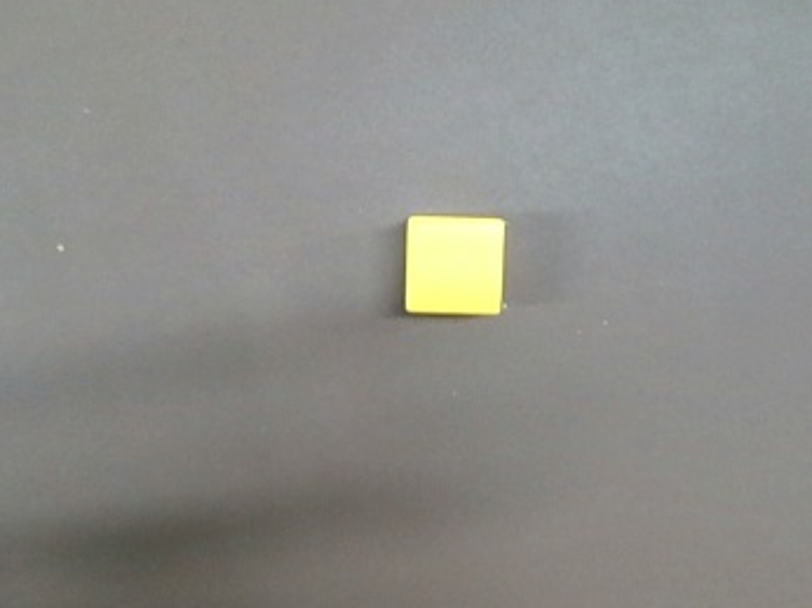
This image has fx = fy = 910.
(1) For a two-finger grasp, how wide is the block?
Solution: about 5.0 centimeters
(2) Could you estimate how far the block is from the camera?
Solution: about 47.3 centimeters
